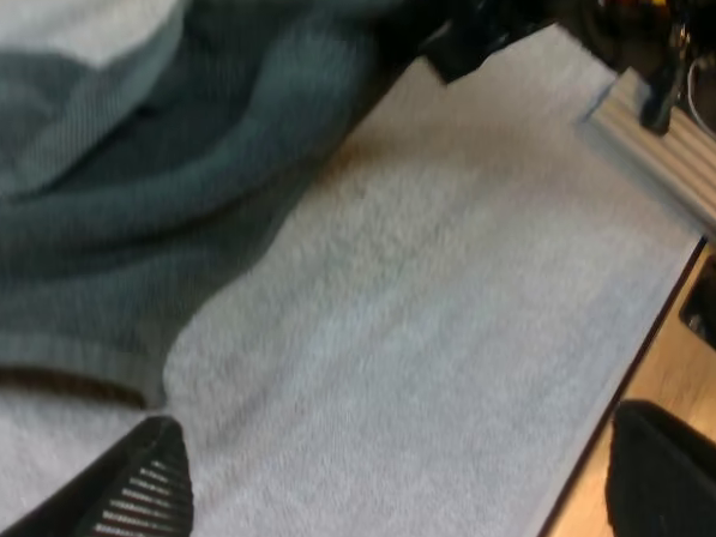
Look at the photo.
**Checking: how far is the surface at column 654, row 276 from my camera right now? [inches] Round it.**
20 in.

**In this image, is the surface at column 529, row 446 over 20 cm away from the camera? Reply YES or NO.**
YES.

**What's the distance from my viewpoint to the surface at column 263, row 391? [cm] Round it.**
36 cm.

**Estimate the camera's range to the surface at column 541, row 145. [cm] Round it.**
52 cm.

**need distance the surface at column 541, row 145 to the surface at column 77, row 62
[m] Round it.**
0.31 m.

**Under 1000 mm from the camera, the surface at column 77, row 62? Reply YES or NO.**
YES.

